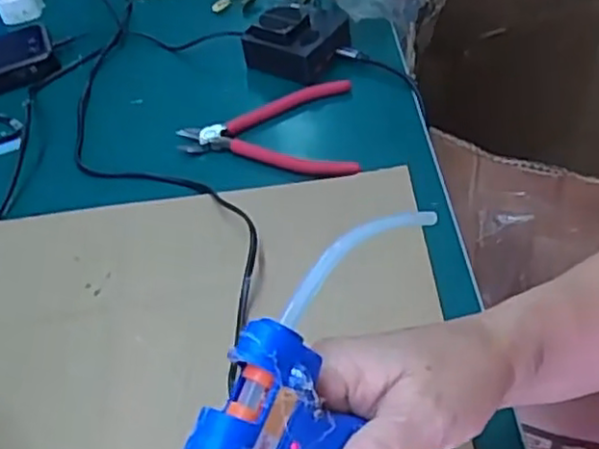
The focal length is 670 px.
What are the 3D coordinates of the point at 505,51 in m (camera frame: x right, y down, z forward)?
(0.319, -0.269, 1.025)

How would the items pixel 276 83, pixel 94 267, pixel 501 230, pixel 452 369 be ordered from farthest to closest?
pixel 276 83
pixel 501 230
pixel 94 267
pixel 452 369

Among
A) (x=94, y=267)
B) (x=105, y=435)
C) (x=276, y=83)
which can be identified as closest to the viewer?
(x=105, y=435)

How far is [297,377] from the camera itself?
0.747ft

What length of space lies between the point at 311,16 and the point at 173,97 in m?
0.154

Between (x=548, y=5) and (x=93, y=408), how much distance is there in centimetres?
88.6

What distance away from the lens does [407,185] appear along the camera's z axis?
49.8cm

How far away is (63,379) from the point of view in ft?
1.379

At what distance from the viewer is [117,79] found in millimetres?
660

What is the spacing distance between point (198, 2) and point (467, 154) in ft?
1.275

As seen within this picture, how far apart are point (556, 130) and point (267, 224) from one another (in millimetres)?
809

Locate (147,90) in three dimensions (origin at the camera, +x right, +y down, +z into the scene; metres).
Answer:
(-0.149, -0.132, 0.651)

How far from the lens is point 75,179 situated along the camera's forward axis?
0.571 metres

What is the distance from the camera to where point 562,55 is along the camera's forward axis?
1.057m

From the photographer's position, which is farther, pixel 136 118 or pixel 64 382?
pixel 136 118

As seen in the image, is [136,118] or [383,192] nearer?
[383,192]

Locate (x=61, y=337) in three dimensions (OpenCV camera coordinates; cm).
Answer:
(-15.7, 7.4, 44.0)

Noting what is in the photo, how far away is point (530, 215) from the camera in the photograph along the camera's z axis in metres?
0.555

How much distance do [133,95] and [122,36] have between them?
126 millimetres

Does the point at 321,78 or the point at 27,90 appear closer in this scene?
the point at 321,78

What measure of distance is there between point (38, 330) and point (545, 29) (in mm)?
880

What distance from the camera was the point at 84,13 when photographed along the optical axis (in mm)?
768

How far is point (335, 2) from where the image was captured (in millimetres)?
657
